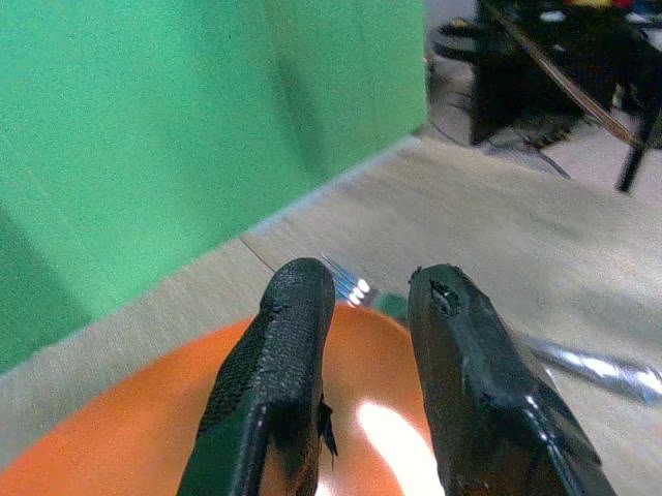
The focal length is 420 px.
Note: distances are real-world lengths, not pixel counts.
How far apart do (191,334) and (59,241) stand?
0.345 ft

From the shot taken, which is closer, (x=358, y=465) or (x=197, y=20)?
(x=358, y=465)

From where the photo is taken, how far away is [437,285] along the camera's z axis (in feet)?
0.280

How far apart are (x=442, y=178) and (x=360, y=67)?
12.2cm

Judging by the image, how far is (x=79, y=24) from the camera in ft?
0.782

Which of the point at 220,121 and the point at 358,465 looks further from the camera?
the point at 220,121

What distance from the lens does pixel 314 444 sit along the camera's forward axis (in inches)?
2.88

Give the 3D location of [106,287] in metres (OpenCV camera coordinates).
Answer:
(-0.167, 0.028, 0.307)

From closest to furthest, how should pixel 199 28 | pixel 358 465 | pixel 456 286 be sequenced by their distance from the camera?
pixel 456 286, pixel 358 465, pixel 199 28

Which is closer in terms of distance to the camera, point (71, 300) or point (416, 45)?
point (71, 300)

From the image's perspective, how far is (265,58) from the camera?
0.315 metres

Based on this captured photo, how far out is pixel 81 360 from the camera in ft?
0.930

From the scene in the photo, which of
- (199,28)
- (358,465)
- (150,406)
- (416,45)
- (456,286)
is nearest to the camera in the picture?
(456,286)

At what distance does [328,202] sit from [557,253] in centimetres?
18.9

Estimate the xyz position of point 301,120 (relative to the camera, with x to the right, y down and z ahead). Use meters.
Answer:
(-0.028, -0.109, 0.357)

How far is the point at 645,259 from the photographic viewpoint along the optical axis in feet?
0.859

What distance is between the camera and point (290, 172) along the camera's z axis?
371 millimetres

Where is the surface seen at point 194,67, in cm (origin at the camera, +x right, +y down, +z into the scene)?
(-9.5, -12.4, 28.6)

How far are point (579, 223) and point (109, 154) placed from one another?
1.065 feet

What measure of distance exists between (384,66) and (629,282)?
0.268 metres

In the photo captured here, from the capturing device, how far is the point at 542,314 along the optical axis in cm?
24.3

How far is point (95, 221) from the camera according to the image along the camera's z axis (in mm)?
285

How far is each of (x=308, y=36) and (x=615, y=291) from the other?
0.280 meters
